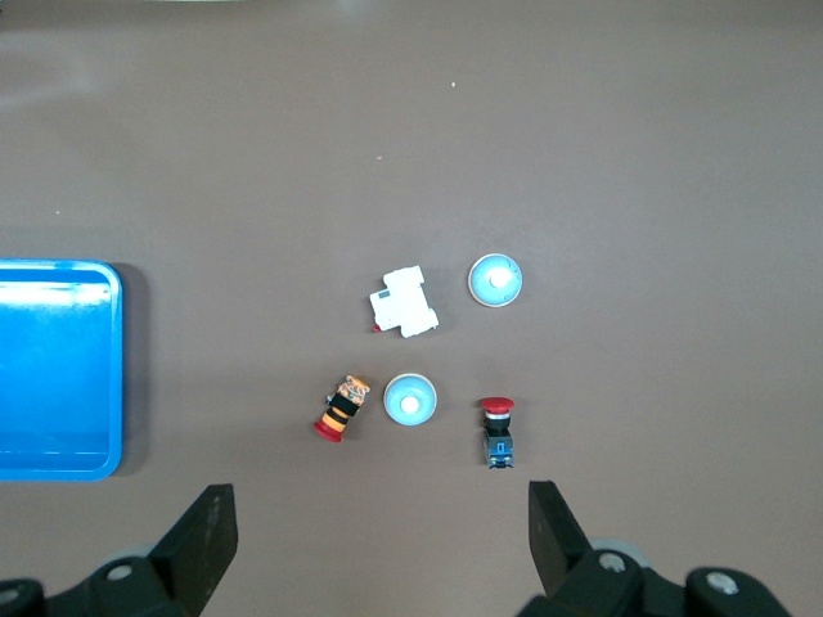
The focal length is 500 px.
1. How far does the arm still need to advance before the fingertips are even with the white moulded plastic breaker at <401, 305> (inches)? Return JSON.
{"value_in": 16.5}
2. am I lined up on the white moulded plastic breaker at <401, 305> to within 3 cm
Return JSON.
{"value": true}
